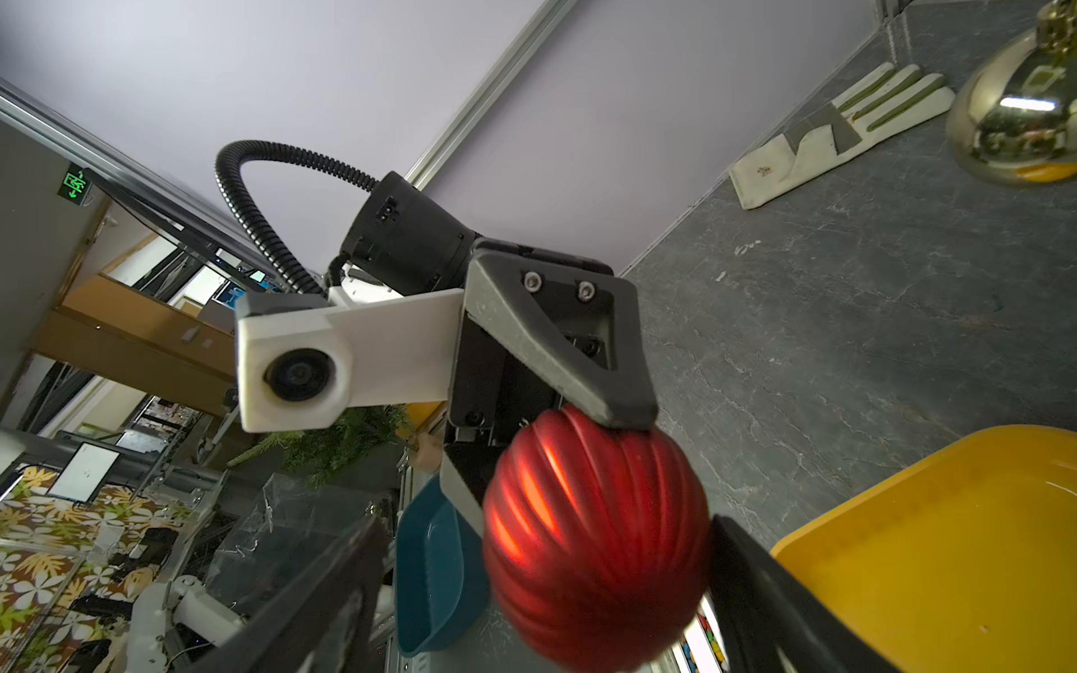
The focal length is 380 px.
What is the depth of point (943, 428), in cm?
33.5
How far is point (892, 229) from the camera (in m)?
0.444
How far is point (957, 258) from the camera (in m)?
0.388
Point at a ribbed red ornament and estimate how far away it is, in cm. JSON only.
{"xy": [596, 538], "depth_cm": 7.7}
